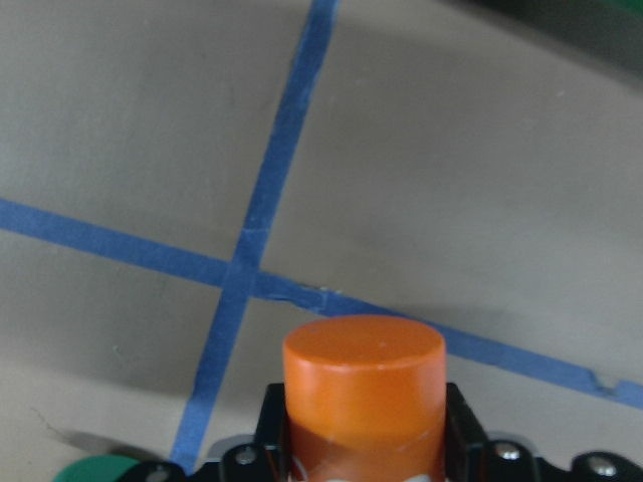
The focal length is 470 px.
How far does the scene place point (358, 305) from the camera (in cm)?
17.6

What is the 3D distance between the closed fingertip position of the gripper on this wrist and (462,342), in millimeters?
51

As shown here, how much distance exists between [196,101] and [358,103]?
0.187ft

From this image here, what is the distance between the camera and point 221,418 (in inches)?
6.89

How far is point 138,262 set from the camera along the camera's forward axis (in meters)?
0.166

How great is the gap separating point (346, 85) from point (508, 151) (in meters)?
0.066

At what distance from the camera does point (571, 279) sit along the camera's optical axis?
18.4 centimetres

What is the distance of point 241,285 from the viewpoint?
0.560 feet

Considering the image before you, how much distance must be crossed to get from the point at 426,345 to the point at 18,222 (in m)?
0.142

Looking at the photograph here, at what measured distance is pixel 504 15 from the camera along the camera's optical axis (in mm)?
165

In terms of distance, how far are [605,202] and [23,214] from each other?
0.215 meters

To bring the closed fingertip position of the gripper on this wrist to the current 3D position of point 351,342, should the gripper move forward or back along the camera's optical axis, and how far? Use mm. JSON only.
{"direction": "back", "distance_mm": 26}

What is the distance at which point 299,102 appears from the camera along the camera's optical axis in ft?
0.544

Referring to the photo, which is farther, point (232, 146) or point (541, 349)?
point (541, 349)

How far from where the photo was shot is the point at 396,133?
170mm

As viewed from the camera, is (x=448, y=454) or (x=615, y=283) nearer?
(x=448, y=454)

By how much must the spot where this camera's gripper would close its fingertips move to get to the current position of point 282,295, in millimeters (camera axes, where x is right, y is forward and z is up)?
(-28, 12, 38)

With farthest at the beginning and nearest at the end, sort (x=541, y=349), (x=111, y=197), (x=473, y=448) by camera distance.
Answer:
(x=541, y=349), (x=111, y=197), (x=473, y=448)

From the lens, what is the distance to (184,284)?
168mm

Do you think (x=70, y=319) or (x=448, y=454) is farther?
(x=70, y=319)

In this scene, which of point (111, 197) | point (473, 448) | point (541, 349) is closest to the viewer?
point (473, 448)

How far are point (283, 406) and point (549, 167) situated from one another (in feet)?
0.427

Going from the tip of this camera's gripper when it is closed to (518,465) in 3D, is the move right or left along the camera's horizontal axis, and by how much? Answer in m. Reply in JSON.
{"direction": "right", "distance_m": 0.032}

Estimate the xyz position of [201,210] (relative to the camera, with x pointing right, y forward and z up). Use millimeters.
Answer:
(-44, 166, 12)

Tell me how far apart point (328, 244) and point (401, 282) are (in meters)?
0.032

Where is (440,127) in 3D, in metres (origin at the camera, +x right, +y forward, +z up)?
(0.043, 0.171, 0.043)

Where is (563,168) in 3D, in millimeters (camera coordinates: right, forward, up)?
(91, 178, 29)
